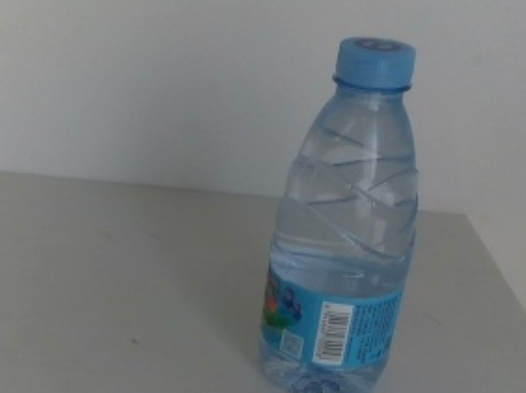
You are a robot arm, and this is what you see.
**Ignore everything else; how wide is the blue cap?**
3 centimeters

